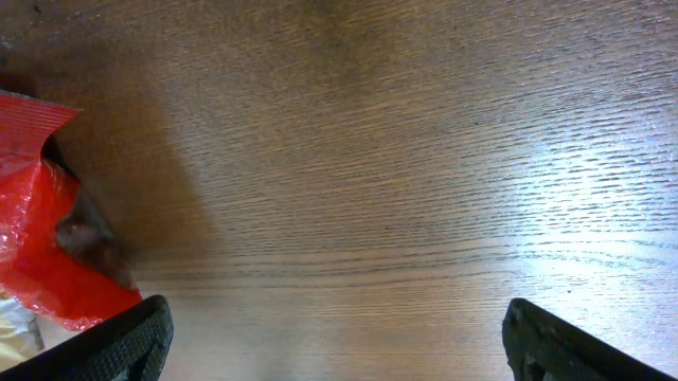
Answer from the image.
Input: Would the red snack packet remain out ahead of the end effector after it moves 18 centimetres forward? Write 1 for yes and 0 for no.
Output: 0
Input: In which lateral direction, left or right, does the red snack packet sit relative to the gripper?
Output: Left
